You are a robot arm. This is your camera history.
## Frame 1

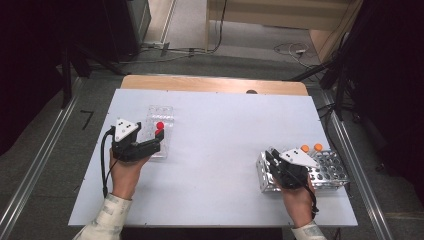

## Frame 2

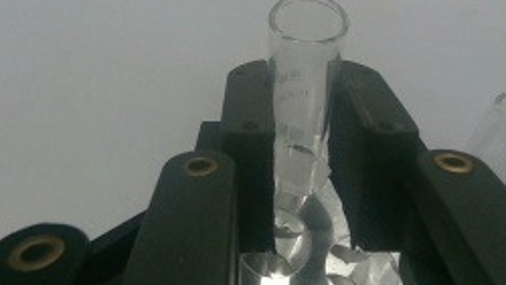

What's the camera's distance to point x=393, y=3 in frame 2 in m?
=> 0.289
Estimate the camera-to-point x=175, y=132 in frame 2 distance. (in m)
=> 0.220
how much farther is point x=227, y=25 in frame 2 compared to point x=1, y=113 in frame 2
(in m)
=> 0.047
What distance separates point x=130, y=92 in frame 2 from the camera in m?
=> 0.232
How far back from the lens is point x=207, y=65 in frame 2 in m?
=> 0.246
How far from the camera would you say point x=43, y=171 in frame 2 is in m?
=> 0.204
